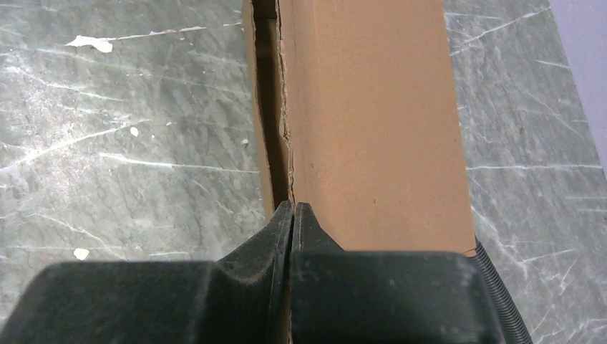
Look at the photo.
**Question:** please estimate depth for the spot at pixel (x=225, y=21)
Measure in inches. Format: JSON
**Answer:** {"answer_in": 11.9}

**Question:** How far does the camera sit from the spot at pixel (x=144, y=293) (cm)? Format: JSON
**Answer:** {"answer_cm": 3.1}

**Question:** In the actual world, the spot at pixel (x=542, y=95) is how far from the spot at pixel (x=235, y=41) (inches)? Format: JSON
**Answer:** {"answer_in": 16.2}

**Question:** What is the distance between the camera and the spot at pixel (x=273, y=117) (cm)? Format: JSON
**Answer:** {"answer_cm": 29.6}

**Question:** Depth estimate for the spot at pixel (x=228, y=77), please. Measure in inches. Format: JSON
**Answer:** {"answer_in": 11.7}

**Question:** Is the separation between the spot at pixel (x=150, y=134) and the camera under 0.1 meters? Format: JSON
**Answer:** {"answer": false}

